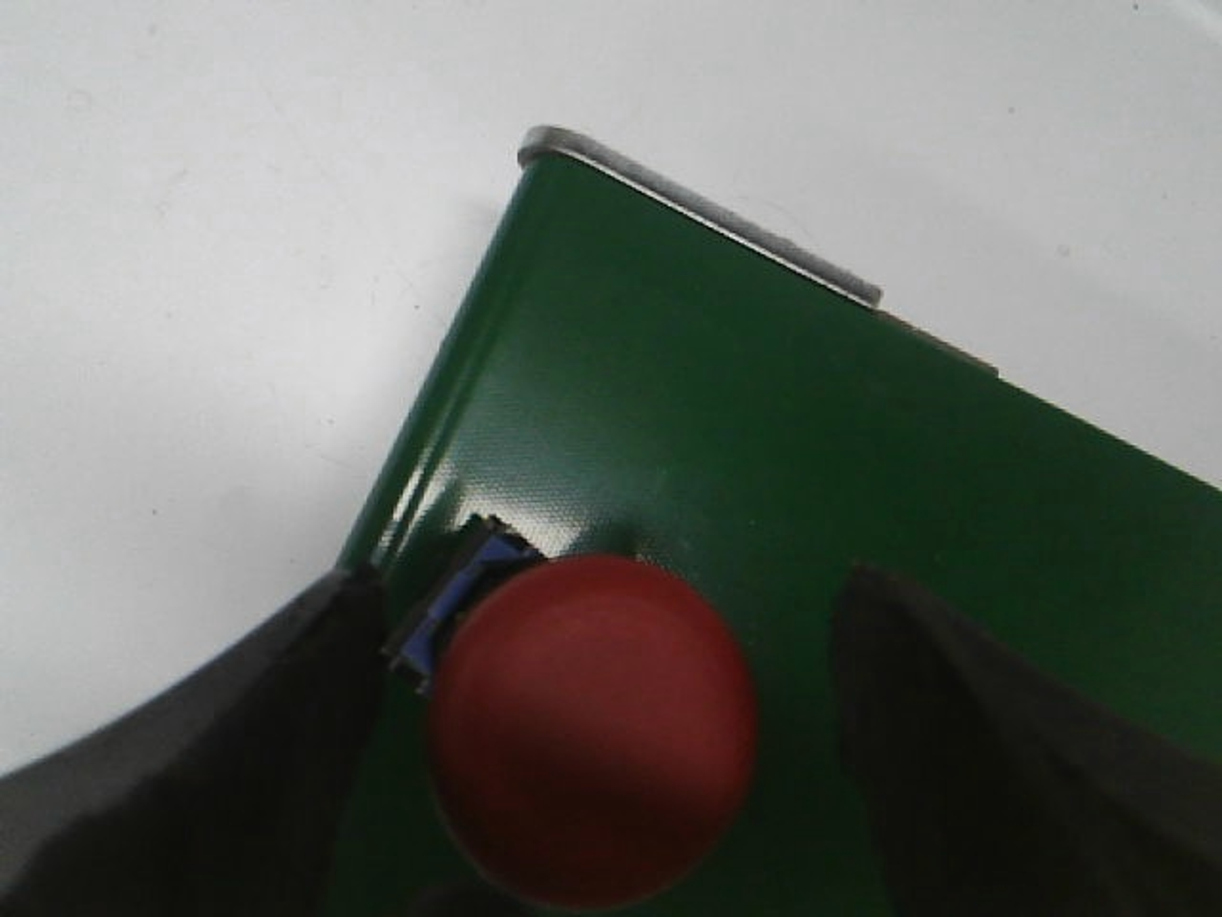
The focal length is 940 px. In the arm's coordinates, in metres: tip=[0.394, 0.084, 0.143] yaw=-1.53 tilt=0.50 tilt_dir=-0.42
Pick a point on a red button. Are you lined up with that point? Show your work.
Red button: pixel (592, 711)
Going straight down, the gripper lands at: (609, 687)
Error right in the picture ≈ -0.002 m
Error up in the picture ≈ -0.003 m
Picture right, in the arm's axes = (cos(yaw), sin(yaw)) = (cos(-1.53), sin(-1.53)) = (0.041, -0.999)
Picture up, in the arm's axes = (-sin(yaw), cos(yaw)) = (0.999, 0.041)
Move = error right · picture right + error up · picture up = -0.002 · (0.041, -0.999) + (-0.003) · (0.999, 0.041) = (-0.003, 0.002) m
Goal = tip + move = (0.394, 0.084) + (-0.003, 0.002) = (0.391, 0.086) m
Distance to move = √((-0.003)² + 0.002²) = 0.004 m
Lined up (within 0.02 m)? 0.004 < 0.02, so yes
